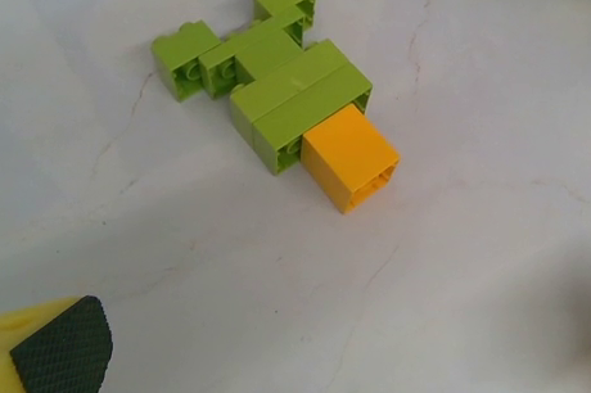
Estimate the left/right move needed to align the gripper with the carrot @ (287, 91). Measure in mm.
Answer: left 32 mm
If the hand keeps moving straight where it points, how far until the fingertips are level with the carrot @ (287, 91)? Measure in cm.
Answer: 17.0 cm
